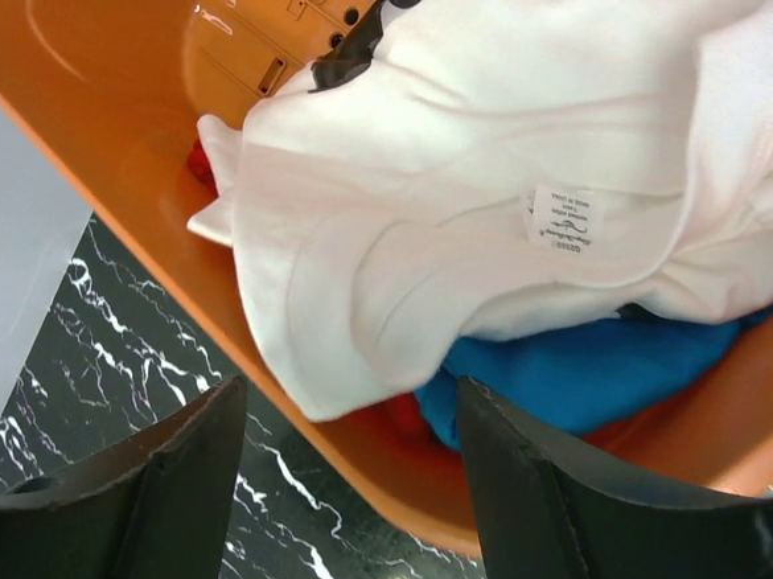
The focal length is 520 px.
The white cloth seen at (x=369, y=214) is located 63 mm from the end effector's fingertips.
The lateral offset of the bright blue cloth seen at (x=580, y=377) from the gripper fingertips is 67 mm right.
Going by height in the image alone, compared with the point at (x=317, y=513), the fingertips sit higher.
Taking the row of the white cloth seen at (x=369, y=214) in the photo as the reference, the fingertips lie below it.
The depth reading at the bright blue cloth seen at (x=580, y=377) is 150 mm.
